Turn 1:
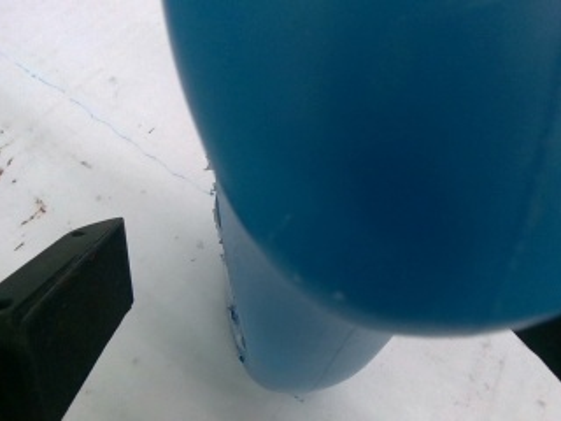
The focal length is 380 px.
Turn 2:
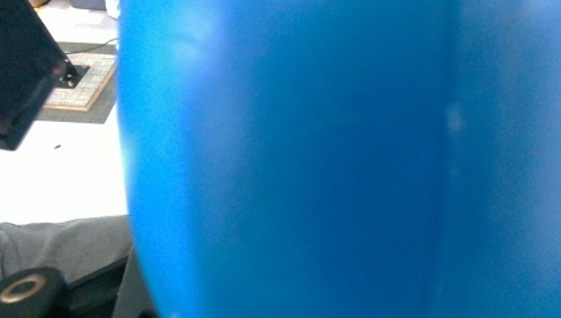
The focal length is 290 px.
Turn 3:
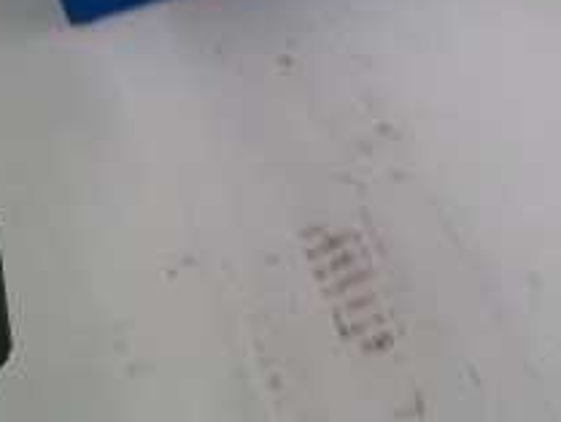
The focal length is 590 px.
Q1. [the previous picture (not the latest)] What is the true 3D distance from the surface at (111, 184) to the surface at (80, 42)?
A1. 103.1 cm

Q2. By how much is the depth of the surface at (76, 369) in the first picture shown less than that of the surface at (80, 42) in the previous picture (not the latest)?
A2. 152.4 cm

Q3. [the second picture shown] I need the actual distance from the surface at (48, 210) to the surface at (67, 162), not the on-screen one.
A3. 21.1 cm

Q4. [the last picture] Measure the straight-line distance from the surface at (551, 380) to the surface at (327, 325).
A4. 10.7 cm

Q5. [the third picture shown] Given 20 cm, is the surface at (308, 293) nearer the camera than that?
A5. no

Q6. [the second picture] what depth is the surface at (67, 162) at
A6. 112.4 cm

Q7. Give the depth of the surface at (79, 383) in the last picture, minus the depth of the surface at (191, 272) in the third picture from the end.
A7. 9.9 cm

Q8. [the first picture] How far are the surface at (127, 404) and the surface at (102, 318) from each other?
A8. 9.1 cm

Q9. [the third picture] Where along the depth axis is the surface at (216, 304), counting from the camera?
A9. 29.7 cm

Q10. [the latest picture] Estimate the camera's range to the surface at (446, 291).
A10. 30.5 cm

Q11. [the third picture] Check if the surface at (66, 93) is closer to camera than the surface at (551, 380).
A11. no

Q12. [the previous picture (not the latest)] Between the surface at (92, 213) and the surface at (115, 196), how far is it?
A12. 8.9 cm

